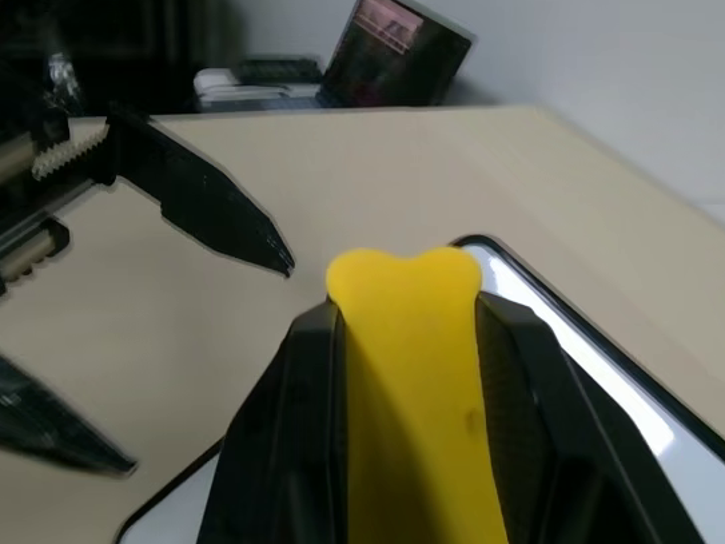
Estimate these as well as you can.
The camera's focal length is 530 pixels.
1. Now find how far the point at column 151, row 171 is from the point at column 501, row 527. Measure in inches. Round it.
Just about 5 in.
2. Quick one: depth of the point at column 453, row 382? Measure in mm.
The depth is 91 mm.
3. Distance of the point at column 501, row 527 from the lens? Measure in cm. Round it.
Its depth is about 8 cm.
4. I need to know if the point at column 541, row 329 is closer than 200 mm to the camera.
yes
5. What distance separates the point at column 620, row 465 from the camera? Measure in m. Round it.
About 0.06 m from the camera.
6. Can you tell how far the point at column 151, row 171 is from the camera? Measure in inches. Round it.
Estimated at 6 in.
